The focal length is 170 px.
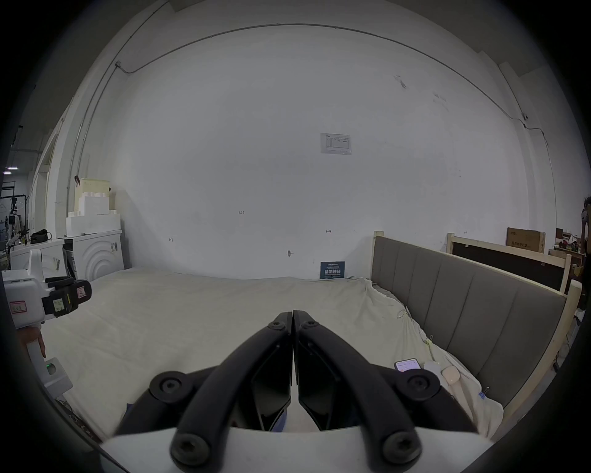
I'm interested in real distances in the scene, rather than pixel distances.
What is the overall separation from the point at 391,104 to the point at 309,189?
3.560ft

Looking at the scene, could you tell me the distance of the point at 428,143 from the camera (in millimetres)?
1086

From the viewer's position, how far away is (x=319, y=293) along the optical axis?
0.93 meters

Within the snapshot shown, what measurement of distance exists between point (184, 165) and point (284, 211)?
2.963 ft

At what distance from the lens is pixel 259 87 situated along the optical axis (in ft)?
3.48

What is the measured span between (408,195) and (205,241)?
1.60 m

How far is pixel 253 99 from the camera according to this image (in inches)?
42.33

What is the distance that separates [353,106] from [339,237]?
3.429 ft

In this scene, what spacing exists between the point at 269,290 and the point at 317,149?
3.242 ft

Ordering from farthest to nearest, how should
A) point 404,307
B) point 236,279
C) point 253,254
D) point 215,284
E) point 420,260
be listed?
1. point 253,254
2. point 236,279
3. point 215,284
4. point 404,307
5. point 420,260

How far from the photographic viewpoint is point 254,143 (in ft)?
3.68

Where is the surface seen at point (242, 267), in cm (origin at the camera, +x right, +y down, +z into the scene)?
(-39.0, 21.8, 121.9)

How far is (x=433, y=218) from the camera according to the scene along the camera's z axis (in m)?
1.17

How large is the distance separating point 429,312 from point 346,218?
0.82 m

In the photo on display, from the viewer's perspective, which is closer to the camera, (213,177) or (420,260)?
(420,260)

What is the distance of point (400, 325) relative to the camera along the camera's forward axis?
0.55 metres

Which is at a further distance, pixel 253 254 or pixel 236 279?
pixel 253 254

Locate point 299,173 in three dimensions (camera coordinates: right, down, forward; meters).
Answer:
(0.022, -0.437, 1.149)

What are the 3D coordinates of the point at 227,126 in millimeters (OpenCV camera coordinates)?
(-528, -845, 1104)

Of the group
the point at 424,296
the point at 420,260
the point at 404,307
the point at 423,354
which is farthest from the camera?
the point at 404,307

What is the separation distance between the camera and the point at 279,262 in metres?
1.22

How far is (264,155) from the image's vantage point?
113.5 centimetres

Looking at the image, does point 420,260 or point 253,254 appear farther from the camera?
point 253,254
